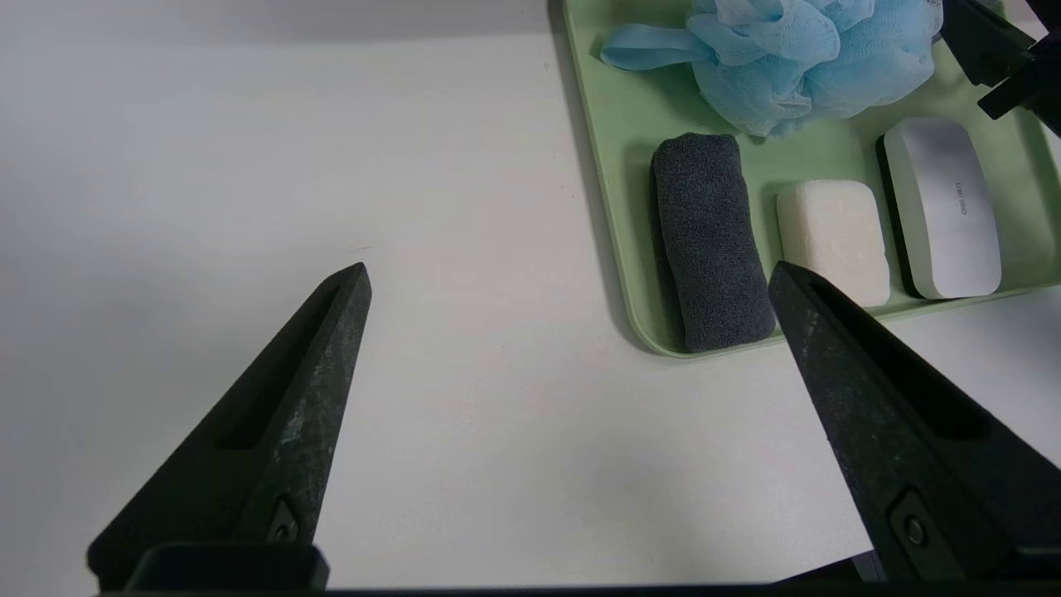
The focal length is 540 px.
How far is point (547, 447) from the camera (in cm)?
30.5
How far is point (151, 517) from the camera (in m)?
0.07
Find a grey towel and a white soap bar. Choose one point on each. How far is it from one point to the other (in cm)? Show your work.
Grey towel: pixel (701, 189), depth ≈ 30.6 cm
White soap bar: pixel (826, 208), depth ≈ 34.0 cm
Difference across the image ≈ 9.2 cm
Depth difference = 34.0 − 30.6 = 3.4 cm
Distance = √(difference across the image² + depth difference²) = √(9.2² + 3.4²) = 9.8 cm
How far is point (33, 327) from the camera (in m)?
0.26
